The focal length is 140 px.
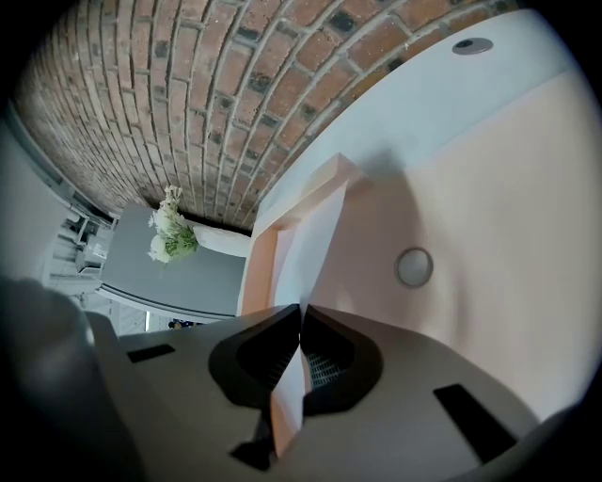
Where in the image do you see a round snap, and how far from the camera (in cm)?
(414, 266), 8.3 cm

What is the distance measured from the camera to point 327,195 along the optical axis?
130mm

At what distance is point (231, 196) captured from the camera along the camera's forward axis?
0.58m

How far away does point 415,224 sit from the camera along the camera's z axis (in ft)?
0.29

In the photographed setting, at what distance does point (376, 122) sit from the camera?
14.8 centimetres

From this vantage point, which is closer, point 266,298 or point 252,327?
point 252,327

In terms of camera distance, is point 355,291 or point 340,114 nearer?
point 355,291

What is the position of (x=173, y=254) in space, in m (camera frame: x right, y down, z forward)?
(-0.330, 0.044, 0.293)

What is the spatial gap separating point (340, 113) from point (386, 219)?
27.6 centimetres

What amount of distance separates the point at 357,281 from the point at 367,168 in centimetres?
12.6

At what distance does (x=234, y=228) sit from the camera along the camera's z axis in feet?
3.12

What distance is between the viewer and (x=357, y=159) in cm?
16.3

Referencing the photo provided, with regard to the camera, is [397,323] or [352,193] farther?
[352,193]

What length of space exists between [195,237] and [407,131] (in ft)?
1.64

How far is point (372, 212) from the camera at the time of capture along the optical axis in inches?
4.92

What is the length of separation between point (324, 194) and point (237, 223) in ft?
2.84

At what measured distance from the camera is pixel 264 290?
218 mm

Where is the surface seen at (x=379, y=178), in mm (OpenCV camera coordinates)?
(80, -60, 128)
